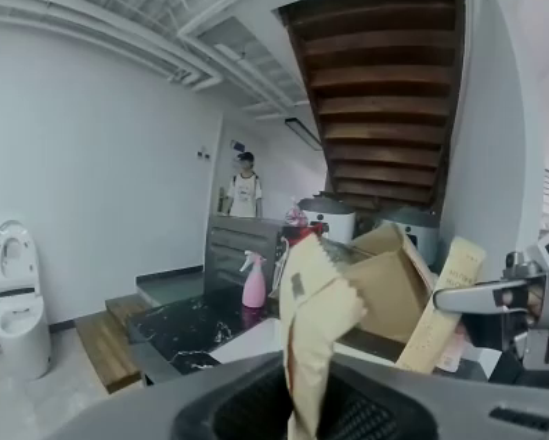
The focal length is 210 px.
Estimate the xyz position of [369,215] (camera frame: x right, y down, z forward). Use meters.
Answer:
(1.285, -0.090, 2.660)

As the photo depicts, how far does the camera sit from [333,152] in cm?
242.9

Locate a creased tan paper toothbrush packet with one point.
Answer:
(310, 332)

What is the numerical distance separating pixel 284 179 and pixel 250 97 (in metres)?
1.659

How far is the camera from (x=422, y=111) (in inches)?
59.00

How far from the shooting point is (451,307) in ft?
0.556

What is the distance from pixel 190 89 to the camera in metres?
2.307

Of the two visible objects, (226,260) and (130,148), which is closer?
(226,260)

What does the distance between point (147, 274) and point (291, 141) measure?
3.571m

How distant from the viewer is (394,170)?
7.469ft

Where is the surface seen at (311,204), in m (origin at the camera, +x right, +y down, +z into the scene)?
(0.314, -0.139, 1.763)

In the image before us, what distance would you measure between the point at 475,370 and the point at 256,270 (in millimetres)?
803

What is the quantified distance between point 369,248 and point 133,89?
2.536m

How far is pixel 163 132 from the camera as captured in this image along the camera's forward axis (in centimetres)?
216.0

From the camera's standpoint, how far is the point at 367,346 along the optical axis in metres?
0.526

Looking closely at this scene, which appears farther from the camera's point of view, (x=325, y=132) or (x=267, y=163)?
(x=267, y=163)

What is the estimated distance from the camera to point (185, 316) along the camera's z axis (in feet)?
1.970

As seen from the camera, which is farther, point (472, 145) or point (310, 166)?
point (310, 166)
